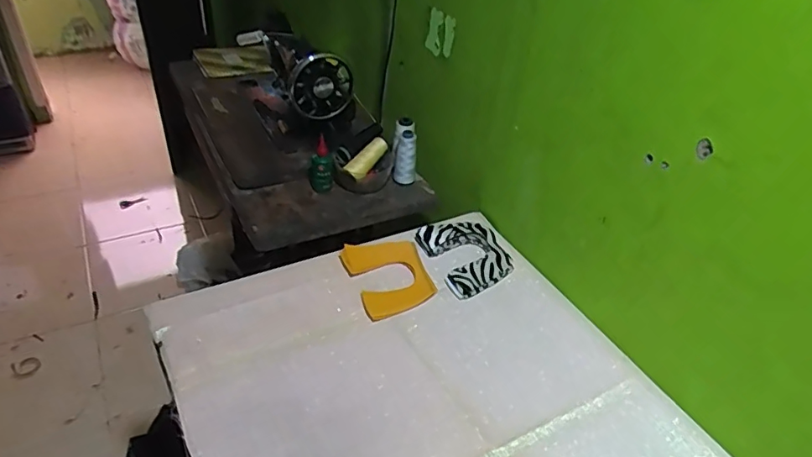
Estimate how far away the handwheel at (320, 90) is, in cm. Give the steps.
Opposite edges: (320, 52), (320, 120)
Physical size ≈ 13.7 cm
Size in the image = 120 - 52 = 68 px
Focal length ≈ 530 px
Distance from the camera = focal length * physical size / size in the image = 530 * 13.7 / 68 = 106.8 cm
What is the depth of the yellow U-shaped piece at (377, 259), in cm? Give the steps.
Opposite edges: (347, 244), (383, 319)
Physical size ≈ 13.6 cm
Size in the image = sqrt((383 - 347)^2 + (319 - 244)^2) = 83 px
Distance from the camera = focal length * physical size / size in the image = 530 * 13.6 / 83 = 86.8 cm
